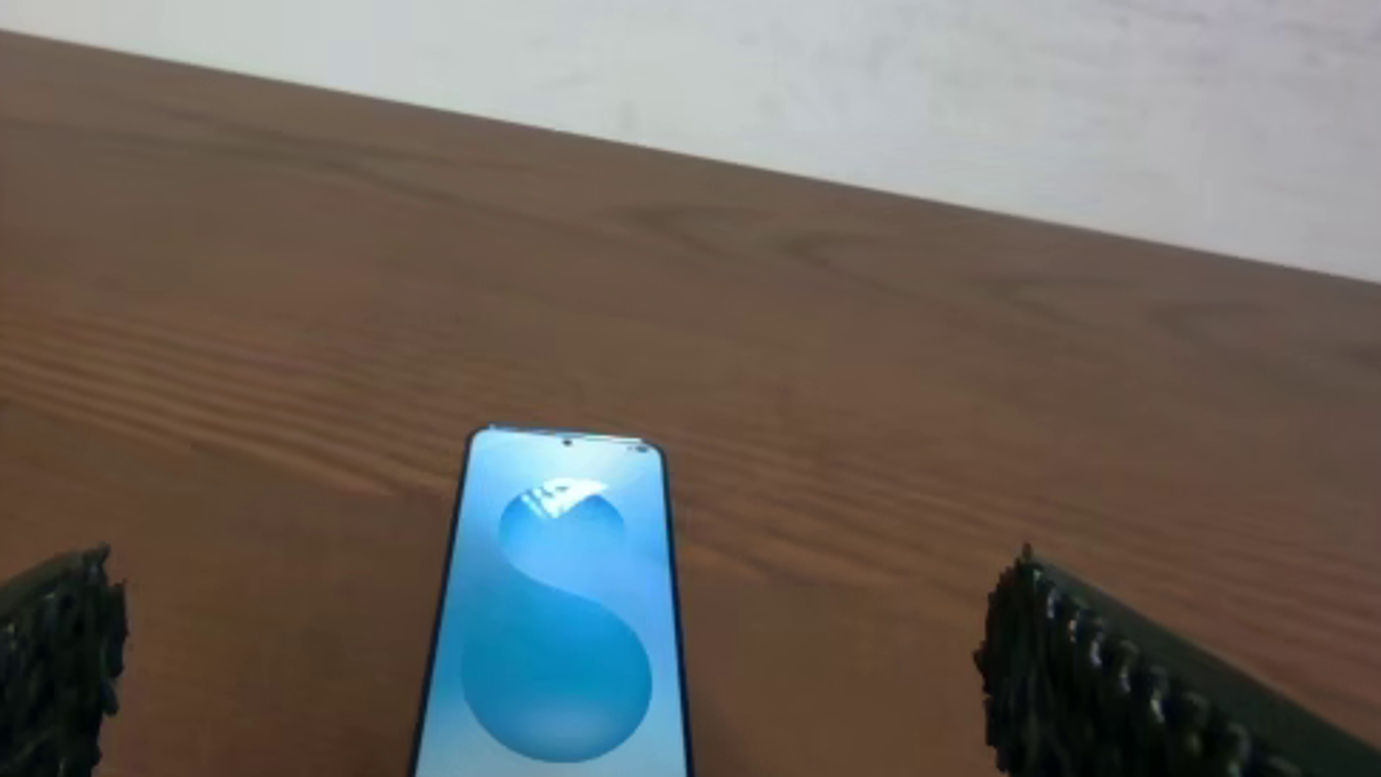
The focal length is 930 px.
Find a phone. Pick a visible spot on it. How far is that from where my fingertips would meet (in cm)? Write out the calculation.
Where the fingertips would meet: at (552, 607), depth ≈ 9.5 cm
Phone: at (559, 681), depth ≈ 26.4 cm
Ahead = object depth - fingertip depth = 26.4 - 9.5 = 16.9 cm
Right of the fingertips ≈ 0.0 cm
Down from the fingertips ≈ 8.1 cm
Distance = sqrt(ahead^2 + right^2 + down^2) = sqrt(16.9^2 + 0.0^2 + 8.1^2) = 18.7 cm
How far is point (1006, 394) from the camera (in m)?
0.426
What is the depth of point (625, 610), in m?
0.288
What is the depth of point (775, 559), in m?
0.325
